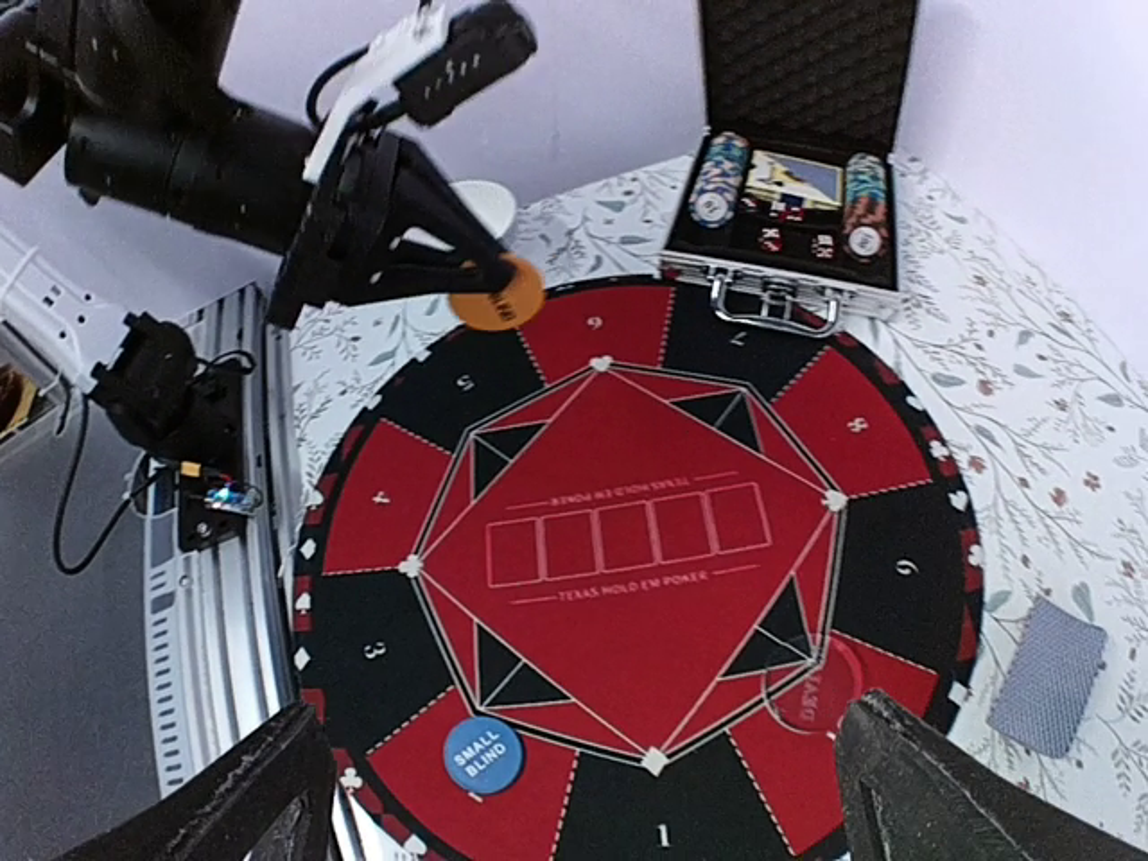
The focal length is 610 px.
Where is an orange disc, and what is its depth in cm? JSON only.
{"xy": [508, 309], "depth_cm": 29.3}
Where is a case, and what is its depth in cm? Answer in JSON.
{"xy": [802, 72], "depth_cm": 49.0}
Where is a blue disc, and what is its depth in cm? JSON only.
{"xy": [485, 754], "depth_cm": 32.5}
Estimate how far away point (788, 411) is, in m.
0.424
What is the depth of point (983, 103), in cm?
44.0
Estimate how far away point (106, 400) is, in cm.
35.7
